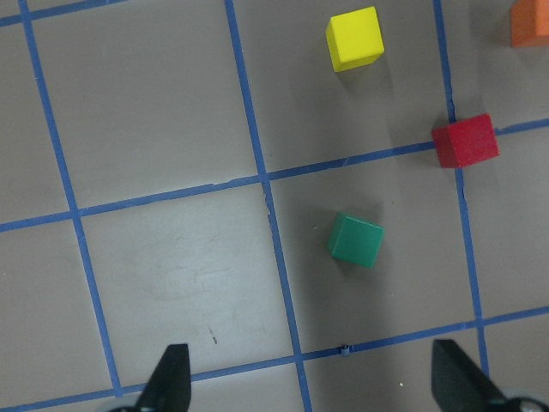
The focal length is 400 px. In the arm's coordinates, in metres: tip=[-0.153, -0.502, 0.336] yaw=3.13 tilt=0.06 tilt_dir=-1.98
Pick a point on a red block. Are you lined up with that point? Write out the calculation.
Red block: at (464, 143)
Going straight down, the gripper lands at: (283, 237)
Offset right in the image ≈ 0.201 m
Offset up in the image ≈ 0.107 m
Image right, in the arm's axes = (cos(yaw), sin(yaw)) = (cos(3.13), sin(3.13)) = (-1.000, 0.012)
Image up, in the arm's axes = (-sin(yaw), cos(yaw)) = (-0.012, -1.000)
Move = offset right × image right + offset up × image up = 0.201 × (-1.000, 0.012) + 0.107 × (-0.012, -1.000) = (-0.202, -0.105) m
Target = tip + move = (-0.153, -0.502) + (-0.202, -0.105) = (-0.355, -0.607) m
Distance to move = √((-0.202)² + (-0.105)²) = 0.228 m
Lined up (within 0.02 m)? 0.228 ≥ 0.02, so no
